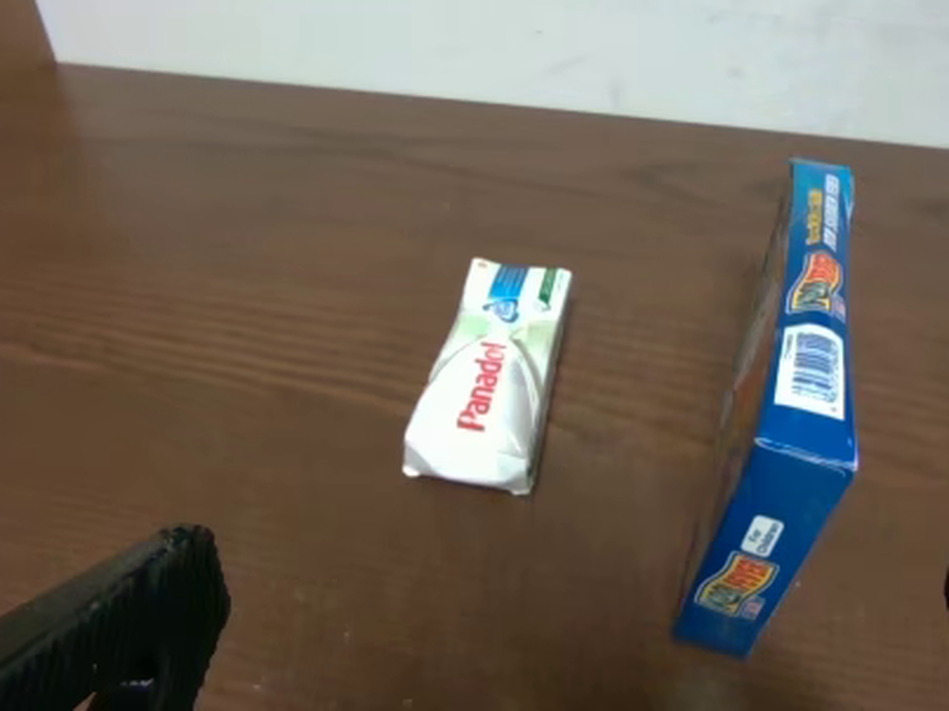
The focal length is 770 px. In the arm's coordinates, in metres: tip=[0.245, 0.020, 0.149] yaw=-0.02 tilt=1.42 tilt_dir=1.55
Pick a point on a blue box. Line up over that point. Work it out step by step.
Blue box: pixel (785, 448)
Where the gripper would land: below the picture
Offset right in the picture ~ 0.057 m
Offset up in the picture ~ 0.076 m
Picture right, in the arm's axes = (cos(yaw), sin(yaw)) = (cos(-0.02), sin(-0.02)) = (1.000, -0.020)
Picture up, in the arm's axes = (-sin(yaw), cos(yaw)) = (0.020, 1.000)
Move = offset right * picture right + offset up * picture up = 0.057 * (1.000, -0.020) + 0.076 * (0.020, 1.000) = (0.059, 0.075) m
Goal = tip + move = (0.245, 0.020) + (0.059, 0.075) = (0.304, 0.095) m
Distance to move = sqrt(0.059**2 + 0.075**2) = 0.095 m
Already lined up (within 0.02 m)? 0.095 >= 0.02, so no
